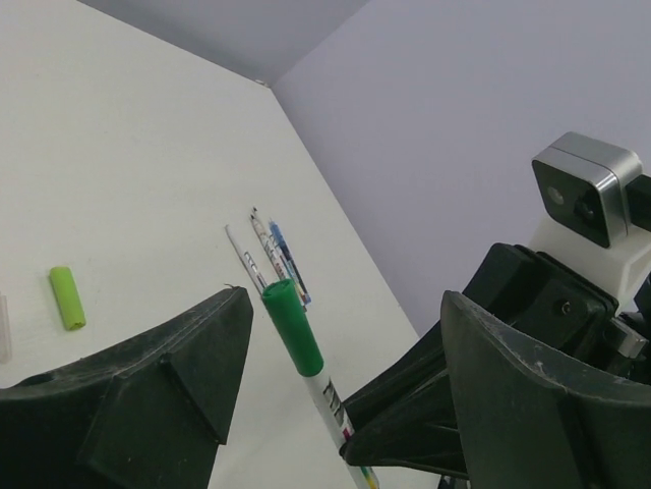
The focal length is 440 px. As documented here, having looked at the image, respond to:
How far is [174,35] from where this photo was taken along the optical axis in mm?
664

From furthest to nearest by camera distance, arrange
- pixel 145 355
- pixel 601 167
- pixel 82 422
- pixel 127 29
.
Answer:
pixel 127 29 > pixel 601 167 > pixel 145 355 > pixel 82 422

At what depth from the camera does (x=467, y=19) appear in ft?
2.449

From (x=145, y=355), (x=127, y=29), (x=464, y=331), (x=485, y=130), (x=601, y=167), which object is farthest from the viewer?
(x=485, y=130)

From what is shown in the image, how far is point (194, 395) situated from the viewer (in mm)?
103

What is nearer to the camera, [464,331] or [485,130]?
[464,331]

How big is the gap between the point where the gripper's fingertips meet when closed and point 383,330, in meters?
0.550

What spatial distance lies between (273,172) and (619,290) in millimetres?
544

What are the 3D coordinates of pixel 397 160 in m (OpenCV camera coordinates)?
(0.133, -0.154, 0.805)

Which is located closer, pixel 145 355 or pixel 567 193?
pixel 145 355

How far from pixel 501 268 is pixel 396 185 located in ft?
2.008

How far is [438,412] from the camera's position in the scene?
7.30 inches

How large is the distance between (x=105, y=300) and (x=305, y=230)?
353 millimetres

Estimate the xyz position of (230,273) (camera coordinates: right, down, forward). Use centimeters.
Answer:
(-9.5, 2.9, 45.2)

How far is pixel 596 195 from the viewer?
16.8cm

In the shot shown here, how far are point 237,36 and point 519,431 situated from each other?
0.778m

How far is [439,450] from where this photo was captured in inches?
7.70

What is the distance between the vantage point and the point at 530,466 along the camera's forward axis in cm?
6.7

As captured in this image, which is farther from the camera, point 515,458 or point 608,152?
point 608,152

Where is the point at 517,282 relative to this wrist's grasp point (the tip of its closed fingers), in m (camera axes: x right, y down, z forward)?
(0.085, 0.000, 0.055)

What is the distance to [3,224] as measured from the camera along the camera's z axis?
295mm

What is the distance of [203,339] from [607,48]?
0.798 m

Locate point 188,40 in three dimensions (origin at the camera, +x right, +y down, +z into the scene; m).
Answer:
(-0.207, -0.310, 0.687)

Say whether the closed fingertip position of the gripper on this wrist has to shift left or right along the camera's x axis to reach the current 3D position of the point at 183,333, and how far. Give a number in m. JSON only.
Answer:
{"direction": "left", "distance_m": 0.038}

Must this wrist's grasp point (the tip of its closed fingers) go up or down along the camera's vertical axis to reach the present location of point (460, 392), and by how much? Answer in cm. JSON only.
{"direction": "down", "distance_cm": 2.1}

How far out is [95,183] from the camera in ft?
1.230

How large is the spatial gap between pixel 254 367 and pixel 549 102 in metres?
0.624
